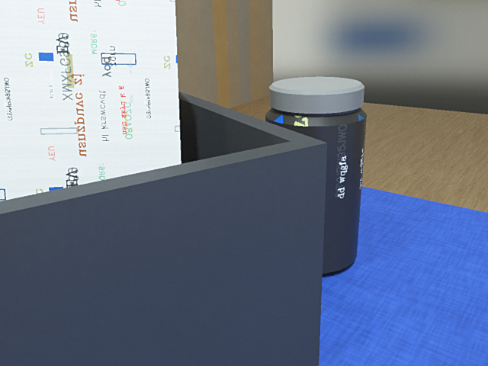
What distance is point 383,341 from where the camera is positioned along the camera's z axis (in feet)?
0.798

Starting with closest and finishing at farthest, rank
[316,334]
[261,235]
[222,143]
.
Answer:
[261,235], [316,334], [222,143]

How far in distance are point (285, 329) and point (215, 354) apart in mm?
37

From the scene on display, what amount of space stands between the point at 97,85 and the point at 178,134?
0.041m

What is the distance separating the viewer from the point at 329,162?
26.8 cm

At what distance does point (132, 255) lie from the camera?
0.154 metres

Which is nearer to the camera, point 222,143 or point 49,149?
point 49,149

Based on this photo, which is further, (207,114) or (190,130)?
(190,130)

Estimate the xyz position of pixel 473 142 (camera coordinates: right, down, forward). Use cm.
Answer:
(166.2, -28.9, 318.1)

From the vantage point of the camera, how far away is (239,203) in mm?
171

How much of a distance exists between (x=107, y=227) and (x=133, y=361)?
2.27 inches

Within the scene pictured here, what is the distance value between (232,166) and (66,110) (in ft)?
0.277

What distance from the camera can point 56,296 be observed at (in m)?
0.145

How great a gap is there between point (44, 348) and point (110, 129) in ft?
0.314

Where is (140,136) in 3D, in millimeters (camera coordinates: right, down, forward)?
(-48, -21, 204)

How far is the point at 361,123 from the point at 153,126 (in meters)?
0.133

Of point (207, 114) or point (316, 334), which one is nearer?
point (316, 334)

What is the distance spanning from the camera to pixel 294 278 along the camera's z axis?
7.86 inches

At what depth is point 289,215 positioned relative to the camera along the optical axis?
0.611 feet

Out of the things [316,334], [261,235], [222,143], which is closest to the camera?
[261,235]

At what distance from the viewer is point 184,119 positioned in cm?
28.9

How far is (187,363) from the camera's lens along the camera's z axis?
18.3cm

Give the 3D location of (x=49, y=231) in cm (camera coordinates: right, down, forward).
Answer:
(-6.1, 1.5, 13.7)
